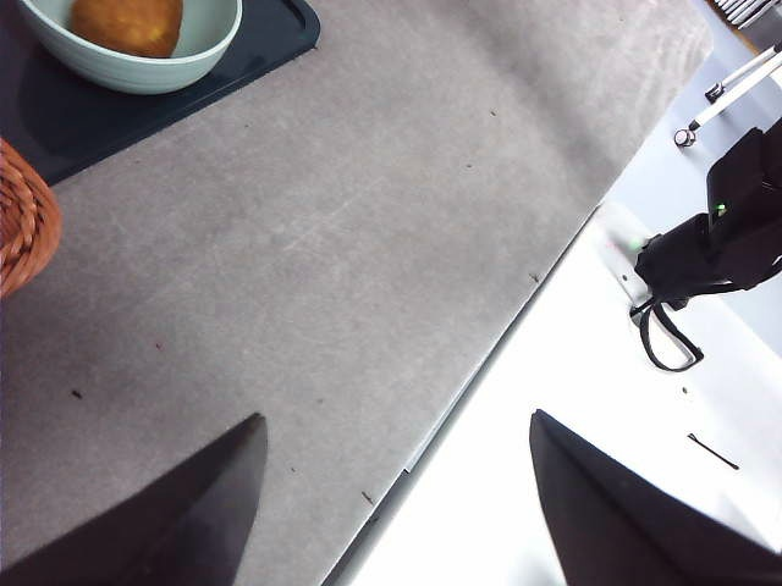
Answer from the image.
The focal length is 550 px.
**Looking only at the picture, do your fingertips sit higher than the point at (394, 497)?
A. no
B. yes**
B

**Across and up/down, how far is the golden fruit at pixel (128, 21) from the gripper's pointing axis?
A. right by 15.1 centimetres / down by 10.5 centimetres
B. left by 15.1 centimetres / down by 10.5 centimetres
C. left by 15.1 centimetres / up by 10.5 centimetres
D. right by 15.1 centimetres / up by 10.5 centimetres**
C

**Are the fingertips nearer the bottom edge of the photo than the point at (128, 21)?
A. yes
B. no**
A

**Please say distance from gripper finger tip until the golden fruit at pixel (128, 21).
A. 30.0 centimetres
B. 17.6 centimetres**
A

